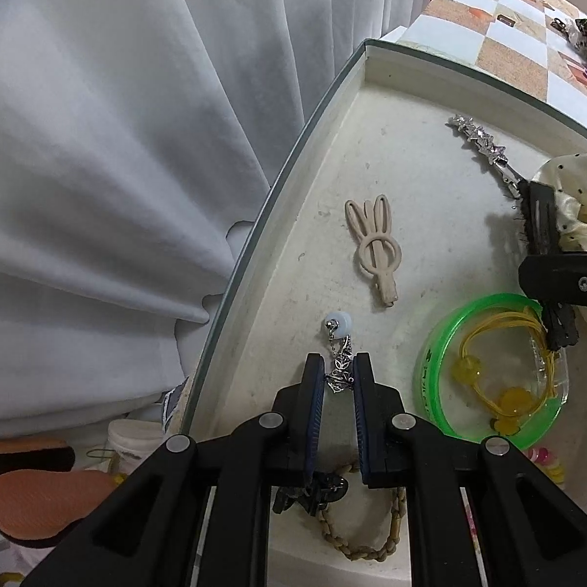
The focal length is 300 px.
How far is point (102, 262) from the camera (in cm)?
32.1
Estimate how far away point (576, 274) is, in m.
0.089
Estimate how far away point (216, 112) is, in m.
0.362
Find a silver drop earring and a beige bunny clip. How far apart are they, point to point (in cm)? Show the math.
Silver drop earring: pixel (340, 367), depth ≈ 12.9 cm
Beige bunny clip: pixel (376, 249), depth ≈ 14.0 cm
Difference in the image plane ≈ 5.5 cm
Depth difference = 14.0 - 12.9 = 1.1 cm
Straight-line distance = √(difference in the image plane² + depth difference²) = √(5.5² + 1.1²) = 5.6 cm
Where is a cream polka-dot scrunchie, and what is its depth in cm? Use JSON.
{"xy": [586, 200], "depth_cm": 11.3}
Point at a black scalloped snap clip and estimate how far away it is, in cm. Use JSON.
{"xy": [540, 225], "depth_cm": 11.6}
